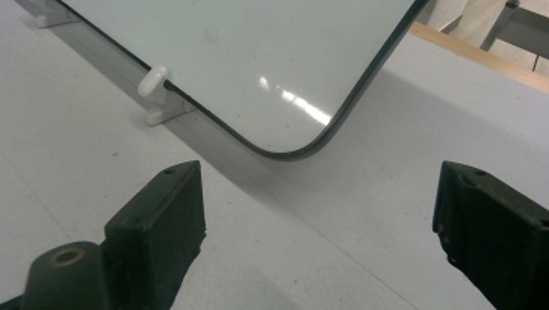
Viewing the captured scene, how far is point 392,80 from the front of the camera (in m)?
0.30

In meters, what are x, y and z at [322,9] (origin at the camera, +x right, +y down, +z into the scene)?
(0.027, -0.080, 0.182)

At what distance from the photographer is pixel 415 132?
25.4 centimetres

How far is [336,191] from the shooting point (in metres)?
0.20

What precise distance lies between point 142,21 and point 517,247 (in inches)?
9.66

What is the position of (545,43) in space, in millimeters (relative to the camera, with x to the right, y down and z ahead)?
(1162, -481, 1358)

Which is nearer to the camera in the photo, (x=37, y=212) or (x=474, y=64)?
(x=37, y=212)

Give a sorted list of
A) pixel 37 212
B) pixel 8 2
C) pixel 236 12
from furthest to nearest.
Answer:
pixel 8 2 > pixel 236 12 > pixel 37 212

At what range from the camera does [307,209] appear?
0.19m

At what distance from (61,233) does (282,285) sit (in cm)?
11.2

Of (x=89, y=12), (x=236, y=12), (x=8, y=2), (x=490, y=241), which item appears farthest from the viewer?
(x=8, y=2)

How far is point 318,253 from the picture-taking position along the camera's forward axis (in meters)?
0.17

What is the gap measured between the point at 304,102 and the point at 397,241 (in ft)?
0.31

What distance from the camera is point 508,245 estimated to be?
69 mm

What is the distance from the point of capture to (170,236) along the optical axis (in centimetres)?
7.6

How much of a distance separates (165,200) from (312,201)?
0.426 feet

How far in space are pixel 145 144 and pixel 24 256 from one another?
8.6 cm

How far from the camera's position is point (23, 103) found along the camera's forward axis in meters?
0.23

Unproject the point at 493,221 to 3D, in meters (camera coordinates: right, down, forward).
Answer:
(0.051, 0.015, 0.073)

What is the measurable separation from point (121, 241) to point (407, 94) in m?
0.28

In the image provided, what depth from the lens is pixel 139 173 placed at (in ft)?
0.65

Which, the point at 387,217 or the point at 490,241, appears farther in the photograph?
the point at 387,217

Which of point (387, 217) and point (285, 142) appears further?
point (387, 217)
